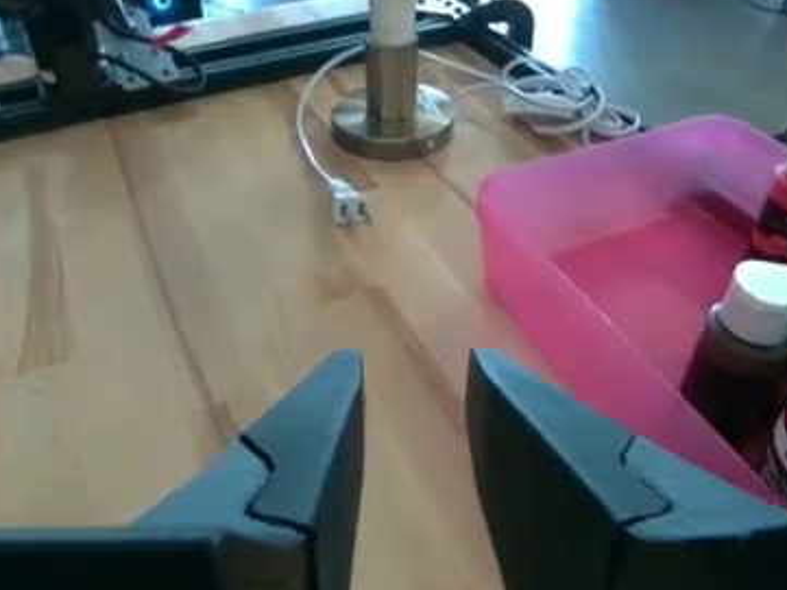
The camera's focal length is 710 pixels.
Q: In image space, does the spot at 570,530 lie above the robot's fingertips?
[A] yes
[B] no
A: [B]
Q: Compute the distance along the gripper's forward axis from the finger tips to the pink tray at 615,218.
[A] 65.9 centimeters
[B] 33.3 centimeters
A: [B]
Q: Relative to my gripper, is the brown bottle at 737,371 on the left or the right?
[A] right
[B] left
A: [A]
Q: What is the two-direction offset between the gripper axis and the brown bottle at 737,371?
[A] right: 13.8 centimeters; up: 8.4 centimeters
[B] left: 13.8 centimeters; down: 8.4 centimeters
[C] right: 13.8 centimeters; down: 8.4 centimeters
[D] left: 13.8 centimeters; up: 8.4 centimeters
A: [C]
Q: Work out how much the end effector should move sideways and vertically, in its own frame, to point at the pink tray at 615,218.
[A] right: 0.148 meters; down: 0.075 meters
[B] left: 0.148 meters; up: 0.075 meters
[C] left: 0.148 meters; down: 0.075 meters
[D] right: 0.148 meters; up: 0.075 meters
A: [A]
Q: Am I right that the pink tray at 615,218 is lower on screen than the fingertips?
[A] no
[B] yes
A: [A]
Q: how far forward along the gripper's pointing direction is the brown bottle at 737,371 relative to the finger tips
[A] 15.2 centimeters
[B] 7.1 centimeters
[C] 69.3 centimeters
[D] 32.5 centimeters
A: [A]
